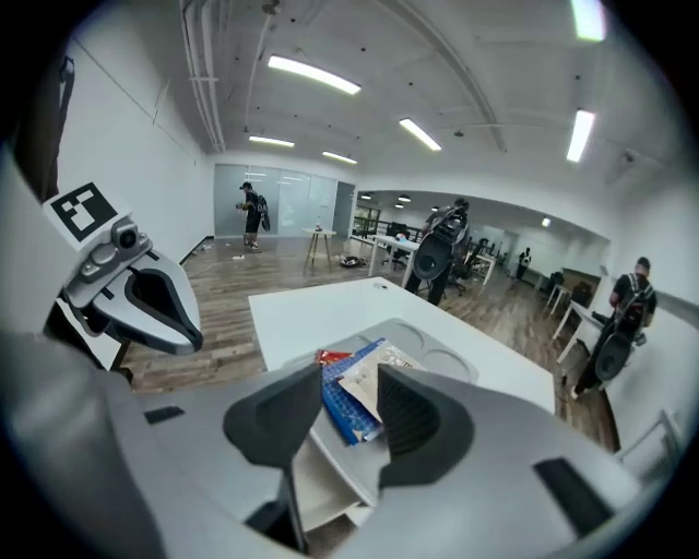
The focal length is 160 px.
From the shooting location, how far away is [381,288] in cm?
67.5

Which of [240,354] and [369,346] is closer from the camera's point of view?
[369,346]

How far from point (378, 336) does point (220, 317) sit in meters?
1.75

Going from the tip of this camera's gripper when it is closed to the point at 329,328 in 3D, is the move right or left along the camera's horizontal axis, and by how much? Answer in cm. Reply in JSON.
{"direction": "left", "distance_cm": 4.7}

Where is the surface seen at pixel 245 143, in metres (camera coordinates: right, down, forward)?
(-3.112, -4.082, 3.506)

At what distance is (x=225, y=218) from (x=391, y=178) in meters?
5.36

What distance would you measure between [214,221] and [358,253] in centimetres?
447.0

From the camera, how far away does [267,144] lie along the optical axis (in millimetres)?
3857

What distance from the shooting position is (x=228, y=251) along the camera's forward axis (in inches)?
124.98

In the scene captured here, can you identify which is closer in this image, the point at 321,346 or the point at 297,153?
the point at 321,346

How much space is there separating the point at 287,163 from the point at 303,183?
33.48 inches

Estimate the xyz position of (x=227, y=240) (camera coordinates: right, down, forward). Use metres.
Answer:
(-3.542, -1.182, 4.034)

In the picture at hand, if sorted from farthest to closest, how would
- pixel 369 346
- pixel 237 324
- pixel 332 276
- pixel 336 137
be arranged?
pixel 336 137, pixel 332 276, pixel 237 324, pixel 369 346

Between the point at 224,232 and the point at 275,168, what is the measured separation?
2548mm

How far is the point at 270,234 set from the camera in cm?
505.5

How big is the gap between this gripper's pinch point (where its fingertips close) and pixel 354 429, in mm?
86

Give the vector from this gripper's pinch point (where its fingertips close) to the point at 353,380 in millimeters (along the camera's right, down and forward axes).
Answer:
(10, 60, 65)

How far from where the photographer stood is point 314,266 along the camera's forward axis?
10.162ft

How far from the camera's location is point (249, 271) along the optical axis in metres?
2.47

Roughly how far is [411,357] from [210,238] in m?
5.92

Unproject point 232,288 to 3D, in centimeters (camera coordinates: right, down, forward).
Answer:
(-154.9, 9.3, 188.2)

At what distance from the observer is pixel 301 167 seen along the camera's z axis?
4.73 metres

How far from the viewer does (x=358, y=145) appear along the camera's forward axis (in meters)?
4.73

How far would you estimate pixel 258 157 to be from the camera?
3.92 metres

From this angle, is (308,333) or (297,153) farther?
(297,153)

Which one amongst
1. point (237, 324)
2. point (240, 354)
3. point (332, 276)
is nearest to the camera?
point (240, 354)

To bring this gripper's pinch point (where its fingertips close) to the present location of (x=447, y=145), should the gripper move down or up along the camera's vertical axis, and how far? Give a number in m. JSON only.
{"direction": "up", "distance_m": 3.567}
